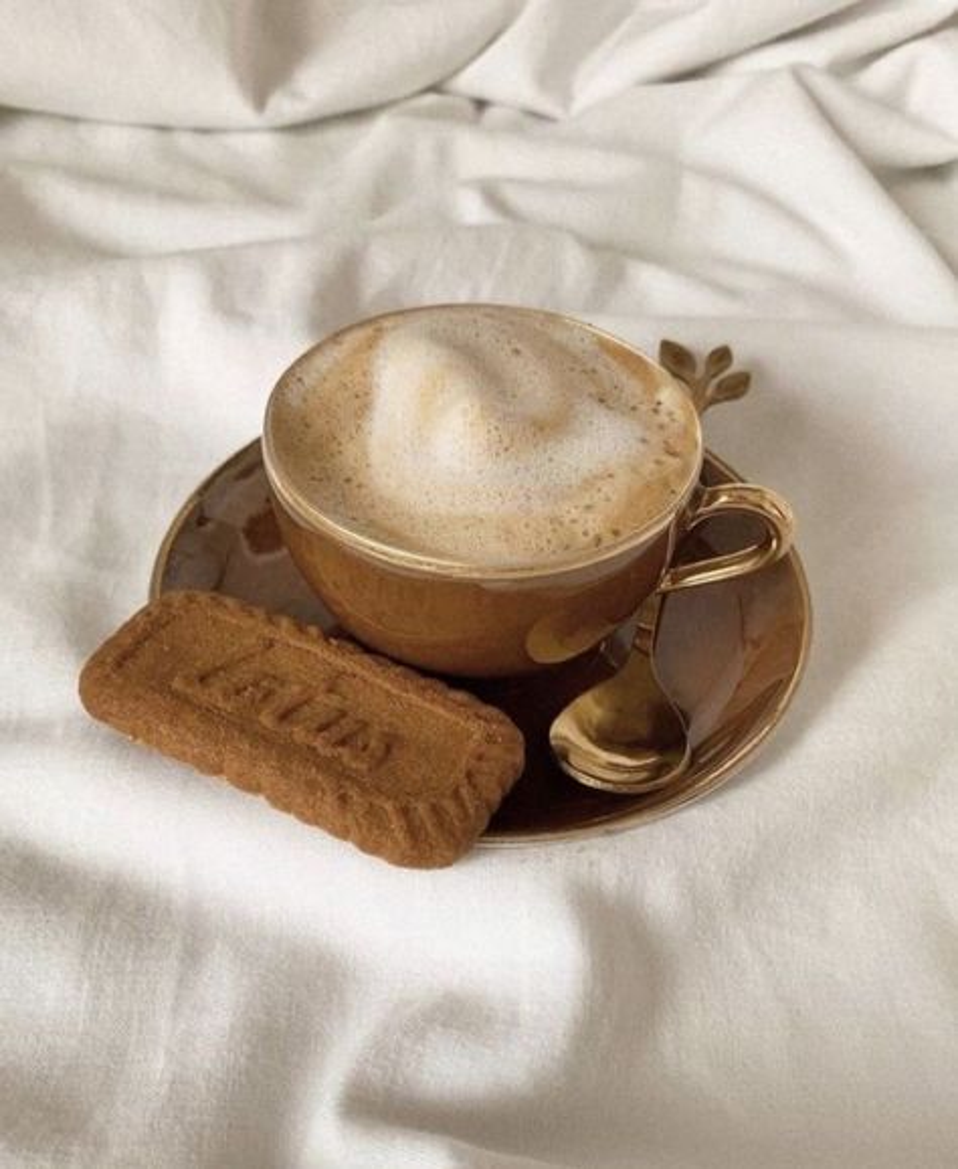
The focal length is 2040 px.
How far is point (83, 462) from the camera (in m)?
0.50
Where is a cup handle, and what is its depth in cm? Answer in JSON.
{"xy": [742, 557], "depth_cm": 43.8}
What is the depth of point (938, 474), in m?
0.52
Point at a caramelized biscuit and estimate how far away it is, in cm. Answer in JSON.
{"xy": [310, 723], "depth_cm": 40.5}
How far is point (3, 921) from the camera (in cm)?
39.8
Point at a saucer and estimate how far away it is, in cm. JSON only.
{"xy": [696, 652], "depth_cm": 45.1}
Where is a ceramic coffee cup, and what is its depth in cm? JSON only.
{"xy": [490, 589], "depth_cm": 40.5}
